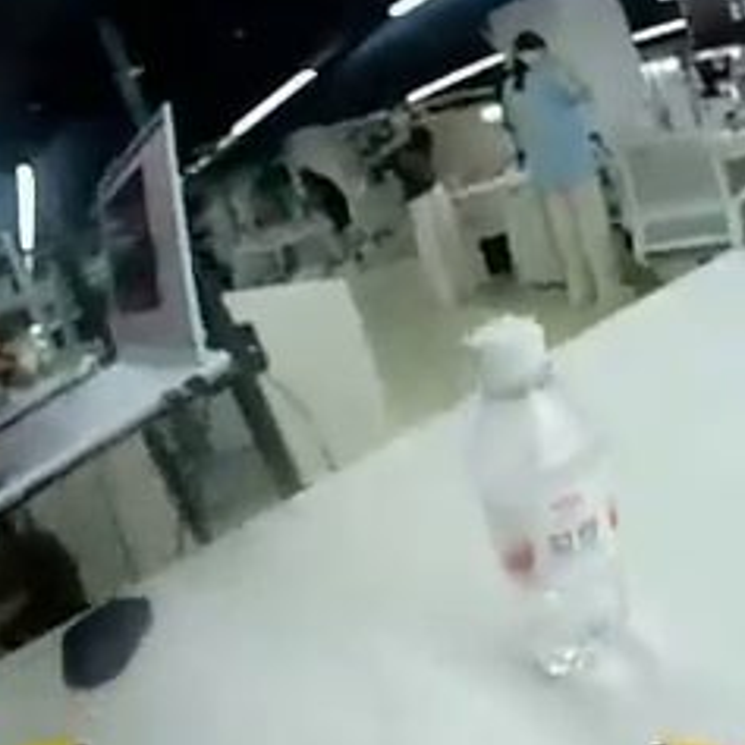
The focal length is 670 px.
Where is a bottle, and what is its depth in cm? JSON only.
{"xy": [539, 457], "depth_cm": 26.5}
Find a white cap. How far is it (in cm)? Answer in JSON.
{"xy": [510, 347], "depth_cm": 25.5}
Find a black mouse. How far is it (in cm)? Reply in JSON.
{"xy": [105, 639], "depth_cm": 47.5}
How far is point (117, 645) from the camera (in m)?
0.472
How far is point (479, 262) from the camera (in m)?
4.613
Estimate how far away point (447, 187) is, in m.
4.520
